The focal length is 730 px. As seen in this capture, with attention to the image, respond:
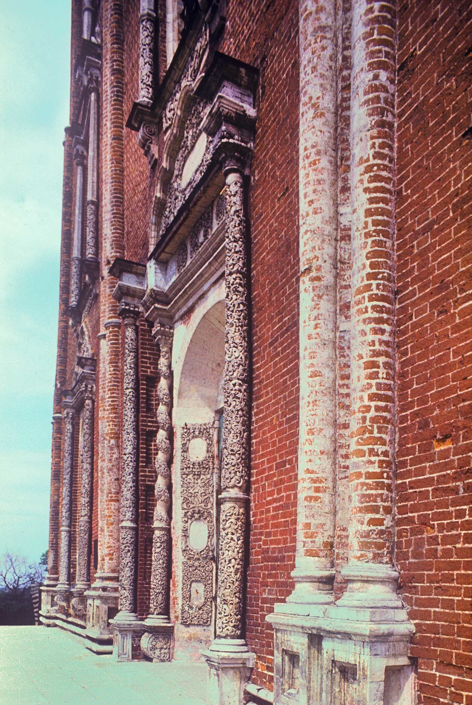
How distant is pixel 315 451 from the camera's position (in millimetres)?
5270

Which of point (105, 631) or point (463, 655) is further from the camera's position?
point (105, 631)

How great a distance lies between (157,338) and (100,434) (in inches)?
121

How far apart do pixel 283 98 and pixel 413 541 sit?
4.25 metres

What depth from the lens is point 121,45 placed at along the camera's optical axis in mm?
14352

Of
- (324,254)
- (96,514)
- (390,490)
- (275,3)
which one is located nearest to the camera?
(390,490)

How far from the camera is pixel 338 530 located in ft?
17.1

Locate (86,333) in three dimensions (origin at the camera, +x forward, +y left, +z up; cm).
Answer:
(1734, 354, 44)

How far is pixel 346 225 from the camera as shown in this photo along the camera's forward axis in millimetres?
5520

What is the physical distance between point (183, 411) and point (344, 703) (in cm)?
622

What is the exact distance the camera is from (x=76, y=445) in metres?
18.9

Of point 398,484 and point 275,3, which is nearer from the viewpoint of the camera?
point 398,484

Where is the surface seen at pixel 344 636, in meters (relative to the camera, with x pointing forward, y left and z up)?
(4.31, -0.64, -1.67)

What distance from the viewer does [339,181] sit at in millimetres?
5582

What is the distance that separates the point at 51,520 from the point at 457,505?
1833 centimetres

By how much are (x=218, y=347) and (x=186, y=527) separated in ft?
8.08

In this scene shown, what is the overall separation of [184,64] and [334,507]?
7098mm

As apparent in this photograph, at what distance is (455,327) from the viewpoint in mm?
4125

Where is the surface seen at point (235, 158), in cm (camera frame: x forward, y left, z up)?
(741, 1, 196)

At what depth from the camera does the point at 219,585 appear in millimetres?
6844

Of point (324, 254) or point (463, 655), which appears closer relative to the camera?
point (463, 655)

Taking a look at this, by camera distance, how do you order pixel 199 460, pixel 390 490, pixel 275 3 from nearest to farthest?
1. pixel 390 490
2. pixel 275 3
3. pixel 199 460

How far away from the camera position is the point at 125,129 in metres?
14.1
